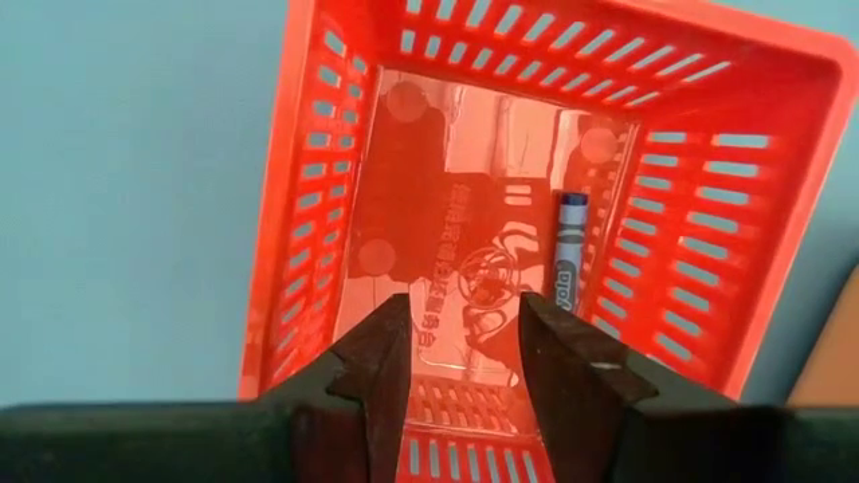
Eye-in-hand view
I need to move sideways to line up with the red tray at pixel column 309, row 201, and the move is 1.5 in to the left.
